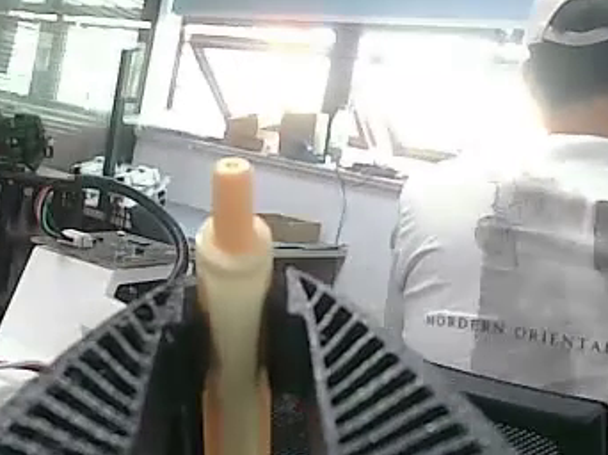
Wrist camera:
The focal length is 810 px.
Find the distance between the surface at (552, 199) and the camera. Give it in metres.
0.768m from the camera.
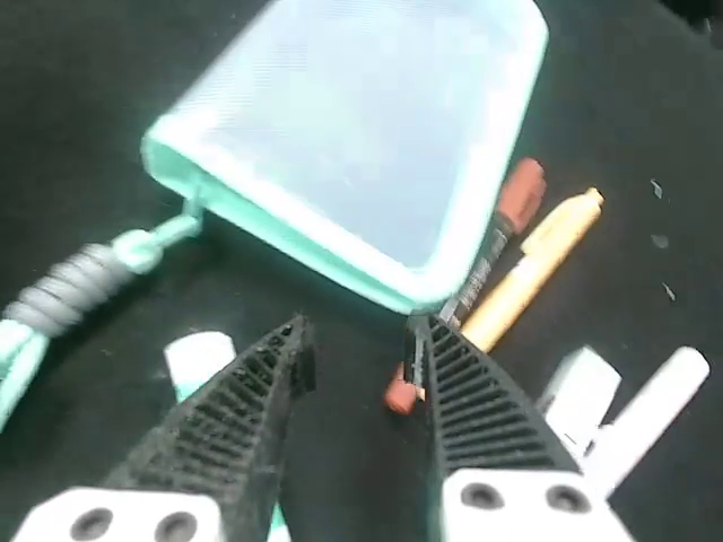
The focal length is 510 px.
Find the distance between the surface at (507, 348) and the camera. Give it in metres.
0.207m from the camera.
